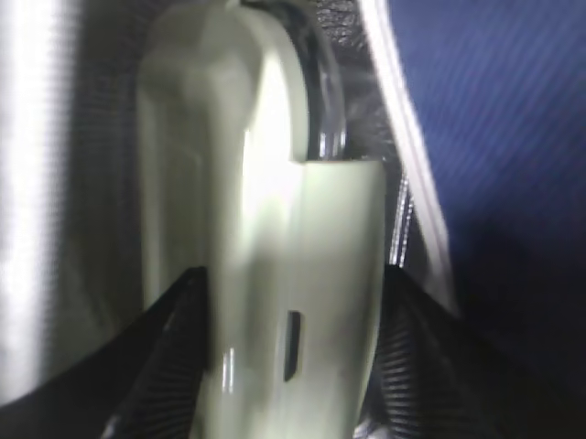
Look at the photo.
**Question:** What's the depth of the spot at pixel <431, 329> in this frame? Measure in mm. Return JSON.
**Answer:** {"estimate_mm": 85}

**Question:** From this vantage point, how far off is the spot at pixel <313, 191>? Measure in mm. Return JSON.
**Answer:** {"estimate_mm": 88}

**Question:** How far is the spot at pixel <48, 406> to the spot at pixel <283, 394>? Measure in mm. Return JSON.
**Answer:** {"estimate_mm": 52}

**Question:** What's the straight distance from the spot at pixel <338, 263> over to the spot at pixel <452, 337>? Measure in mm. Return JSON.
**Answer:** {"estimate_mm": 25}

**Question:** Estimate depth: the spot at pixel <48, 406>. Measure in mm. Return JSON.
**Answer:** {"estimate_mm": 63}

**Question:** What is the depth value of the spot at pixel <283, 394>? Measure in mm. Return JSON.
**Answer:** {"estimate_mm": 101}

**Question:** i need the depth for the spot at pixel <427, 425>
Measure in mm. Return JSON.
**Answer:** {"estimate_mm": 82}

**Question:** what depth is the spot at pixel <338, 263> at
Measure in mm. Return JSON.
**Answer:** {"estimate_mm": 93}

